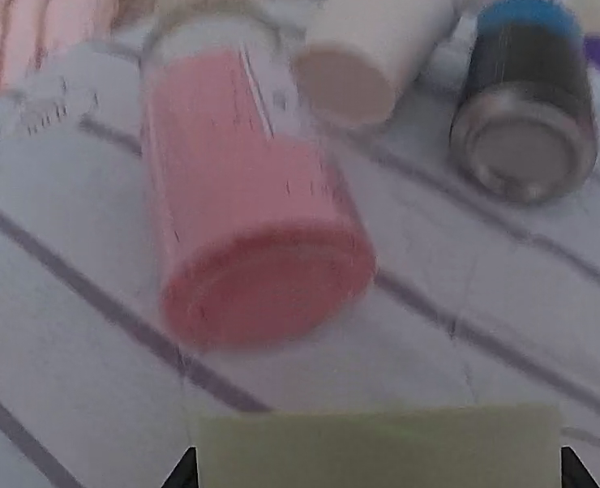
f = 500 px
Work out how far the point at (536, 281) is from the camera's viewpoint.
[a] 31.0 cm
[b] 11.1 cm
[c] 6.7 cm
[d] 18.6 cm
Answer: d
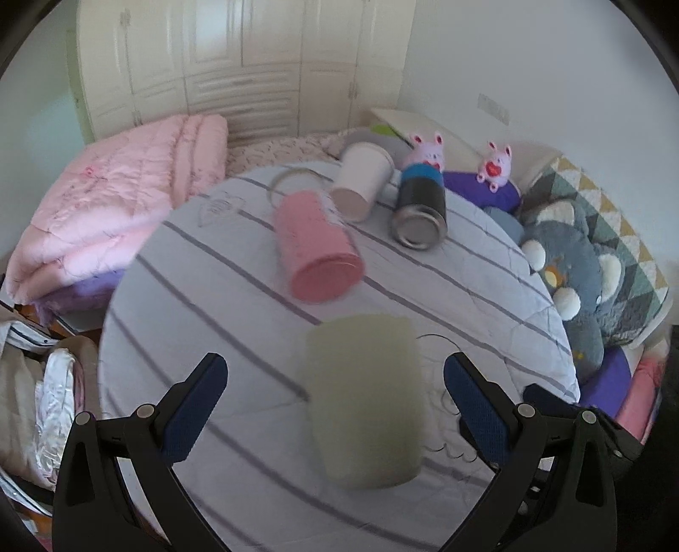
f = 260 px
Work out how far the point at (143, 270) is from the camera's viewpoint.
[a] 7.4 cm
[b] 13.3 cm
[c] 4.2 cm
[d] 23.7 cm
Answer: d
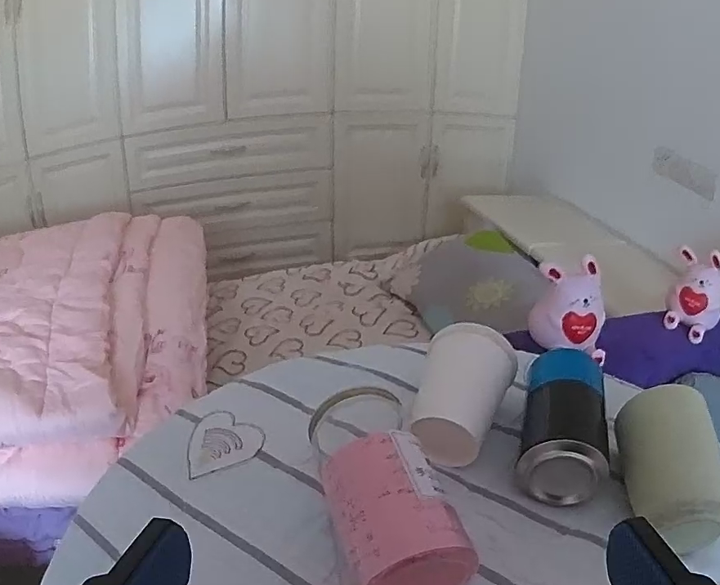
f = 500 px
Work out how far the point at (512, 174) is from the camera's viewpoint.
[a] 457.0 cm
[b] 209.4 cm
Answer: b
